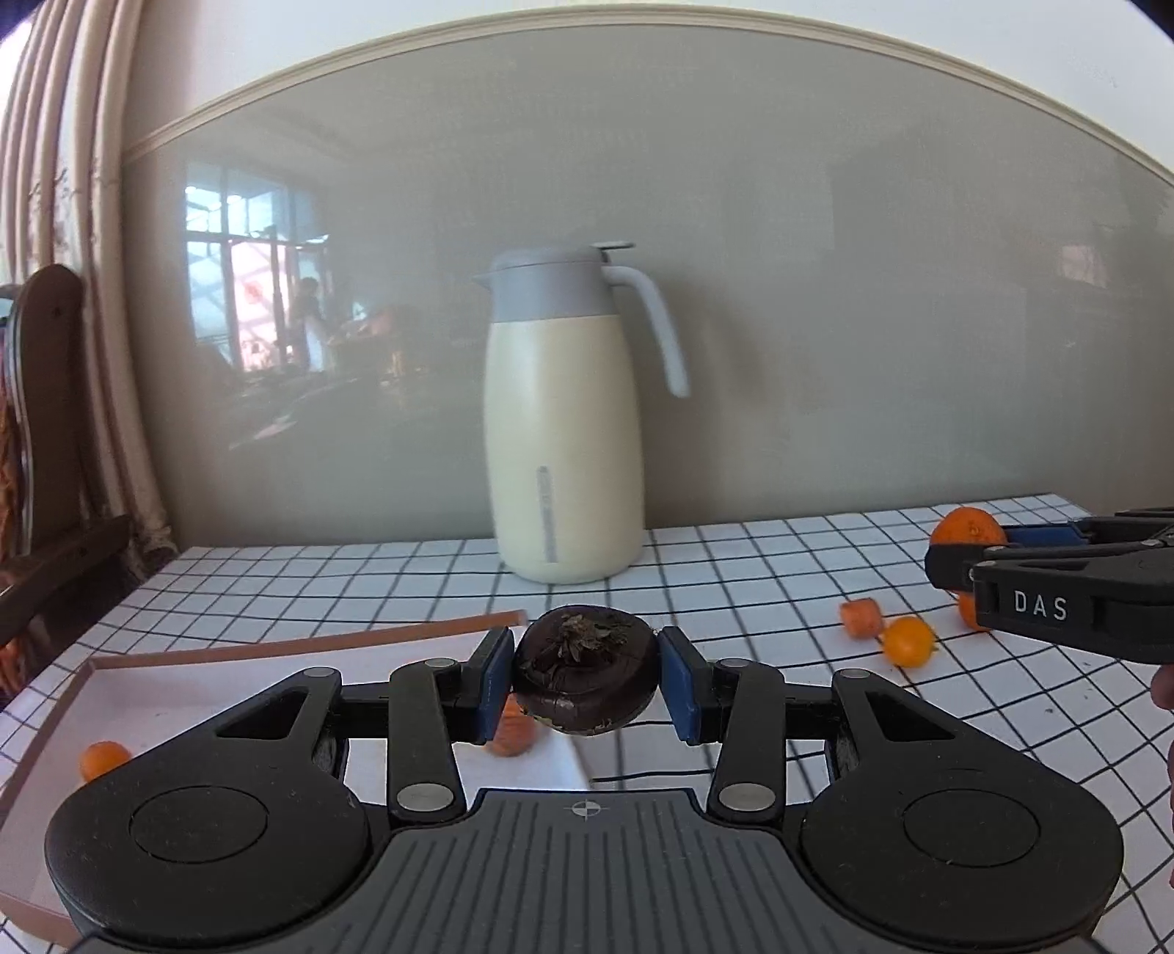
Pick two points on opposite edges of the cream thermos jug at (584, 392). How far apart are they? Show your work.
Real span ≈ 27.0 cm
Opposite edges: (573, 246), (600, 578)
Span in the image = √((600 - 573)² + (578 - 246)²) = 333 px
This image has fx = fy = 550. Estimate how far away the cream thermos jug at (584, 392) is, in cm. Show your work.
Distance = focal length · real span / span in the image = 550 · 27.0 / 333 = 44.6 cm
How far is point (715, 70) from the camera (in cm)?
43.3
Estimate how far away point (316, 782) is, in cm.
5.9
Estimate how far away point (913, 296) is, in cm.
51.1
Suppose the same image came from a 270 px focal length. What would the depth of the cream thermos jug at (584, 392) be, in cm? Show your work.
Distance = focal length · real span / span in the image = 270 · 27.0 / 333 = 21.9 cm
